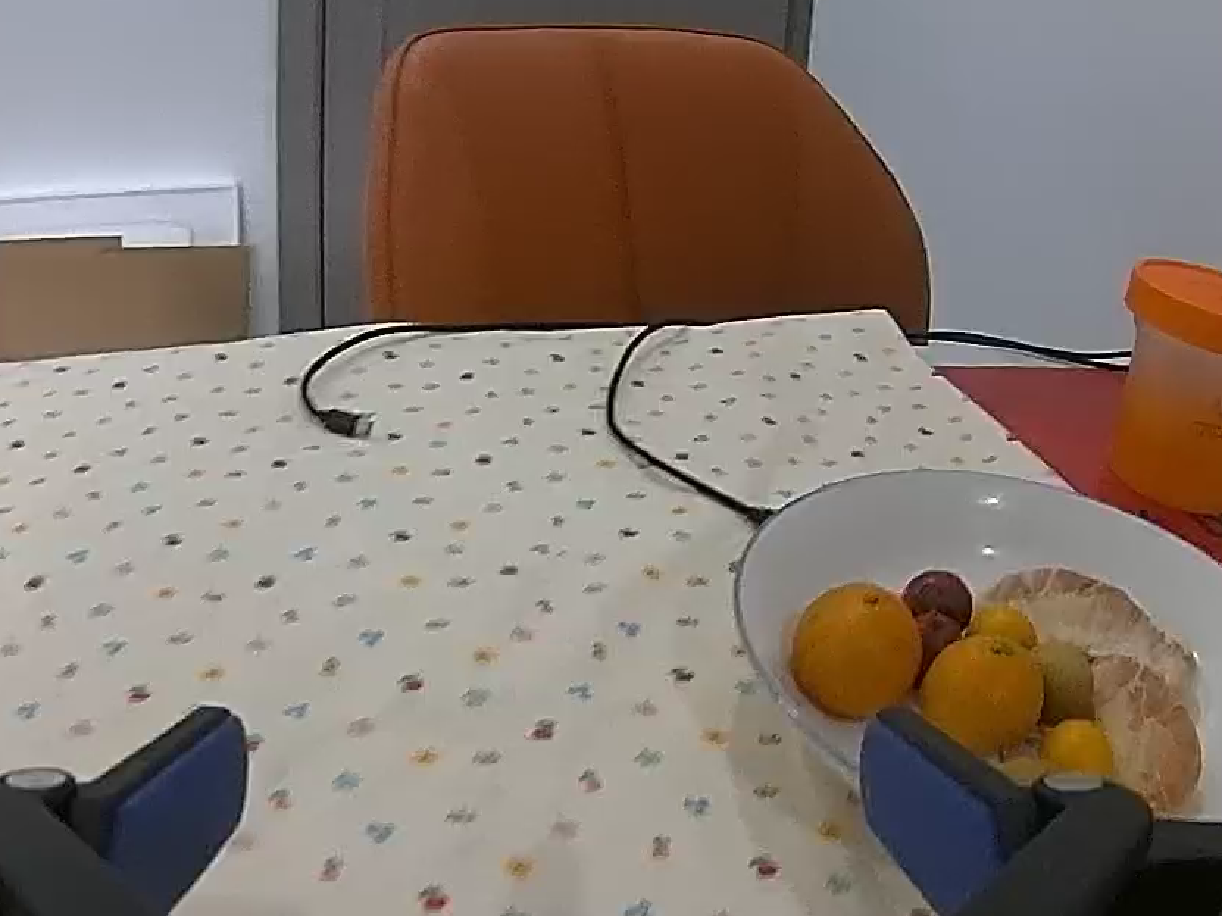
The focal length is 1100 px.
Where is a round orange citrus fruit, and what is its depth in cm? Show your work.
Pixel: (852, 638)
Endpoints: (855, 582), (855, 718)
Size in the image = 718 - 582 = 136 px
True size ≈ 4.1 cm
Distance from the camera = focal length * true size / size in the image = 1100 * 4.1 / 136 = 33.2 cm
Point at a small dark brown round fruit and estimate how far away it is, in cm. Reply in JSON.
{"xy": [934, 593], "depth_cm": 35.2}
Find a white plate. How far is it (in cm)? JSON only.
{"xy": [893, 525], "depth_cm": 38.9}
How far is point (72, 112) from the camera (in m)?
1.52
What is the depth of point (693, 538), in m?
0.42
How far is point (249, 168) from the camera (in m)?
1.65
